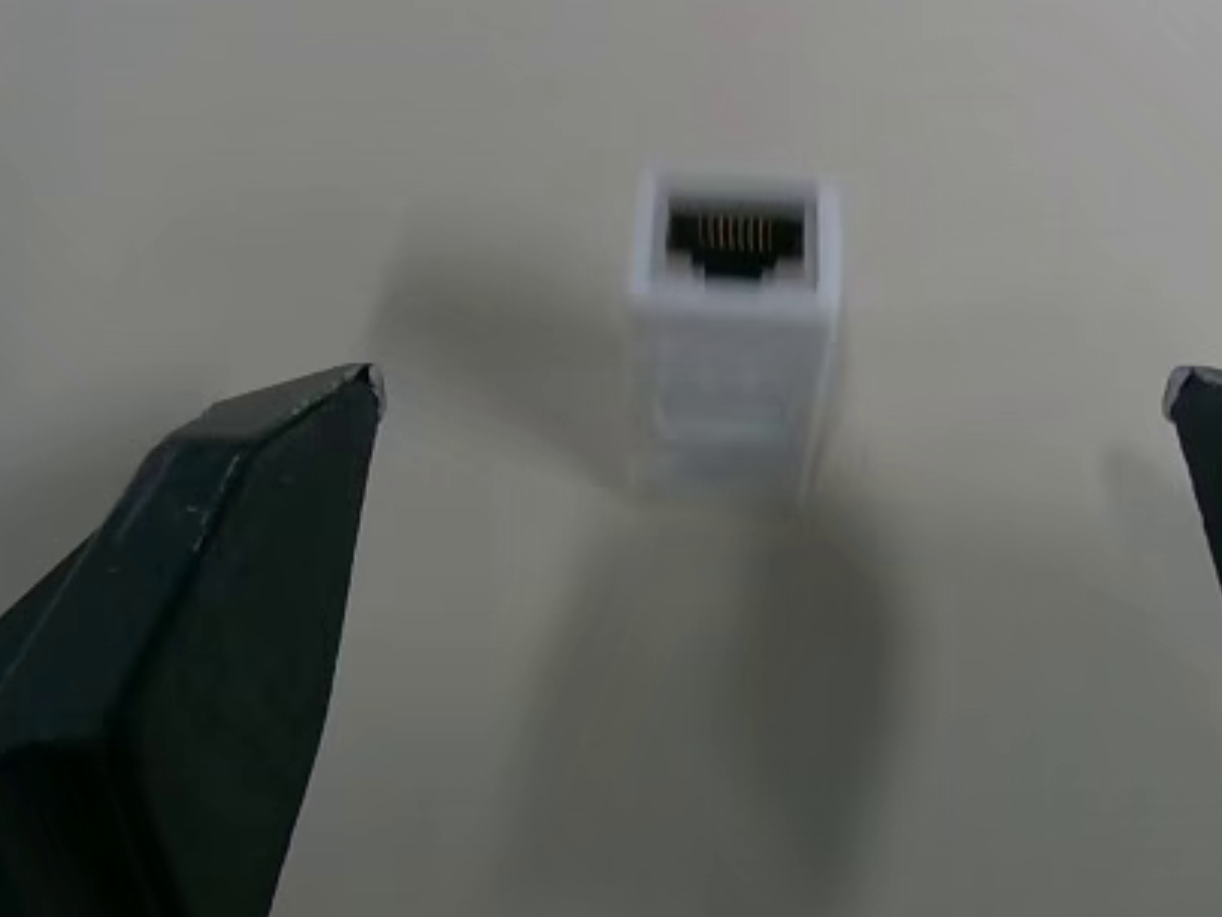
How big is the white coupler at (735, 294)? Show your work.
True size ≈ 3.5 cm
Edge pixels: (724, 485), (743, 177)
Apparent size = √((743 − 724)² + (485 − 177)²) = 309 px
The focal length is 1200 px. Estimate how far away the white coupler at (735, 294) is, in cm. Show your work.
Depth = focal length × true size / apparent size = 1200 × 3.5 / 309 = 13.6 cm
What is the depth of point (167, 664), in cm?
6.3
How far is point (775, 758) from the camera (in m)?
0.111
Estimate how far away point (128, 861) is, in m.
0.062
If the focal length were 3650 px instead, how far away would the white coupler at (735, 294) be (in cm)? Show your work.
Depth = focal length × true size / apparent size = 3650 × 3.5 / 309 = 41.3 cm
